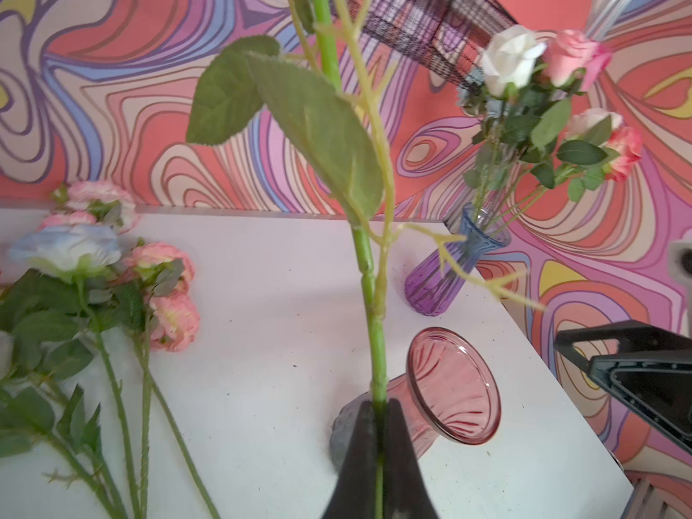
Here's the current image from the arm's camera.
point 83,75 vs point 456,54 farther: Point 456,54.
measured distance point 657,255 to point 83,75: 39 inches.
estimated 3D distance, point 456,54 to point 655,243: 21 inches.
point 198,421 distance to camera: 14 inches.
